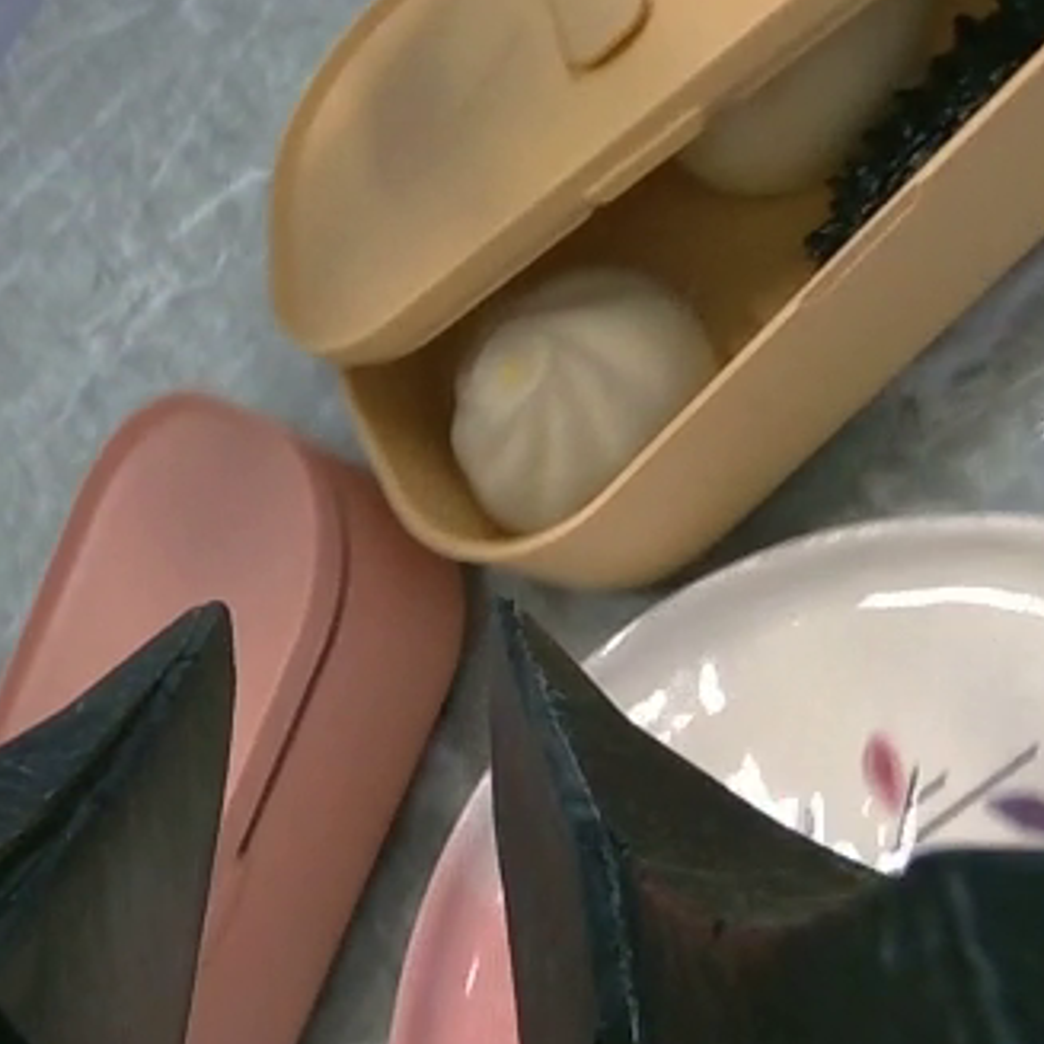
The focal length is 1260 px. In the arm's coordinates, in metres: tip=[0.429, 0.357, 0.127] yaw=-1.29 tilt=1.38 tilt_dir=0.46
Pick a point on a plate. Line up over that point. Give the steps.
Plate: at (911, 684)
Spot straight below the gripper: (792, 768)
Error right in the picture ~ 0.023 m
Error up in the picture ~ 0.011 m
Picture right, in the arm's axes = (cos(yaw), sin(yaw)) = (cos(-1.29), sin(-1.29)) = (0.277, -0.961)
Picture up, in the arm's axes = (-sin(yaw), cos(yaw)) = (0.961, 0.277)
Move = error right * picture right + error up * picture up = 0.023 * (0.277, -0.961) + 0.011 * (0.961, 0.277) = (0.017, -0.019) m
Goal = tip + move = (0.429, 0.357) + (0.017, -0.019) = (0.446, 0.338) m
Length of the move = sqrt(0.017**2 + (-0.019)**2) = 0.025 m
Lined up to begin with (within 0.02 m)? 0.025 >= 0.02, so no
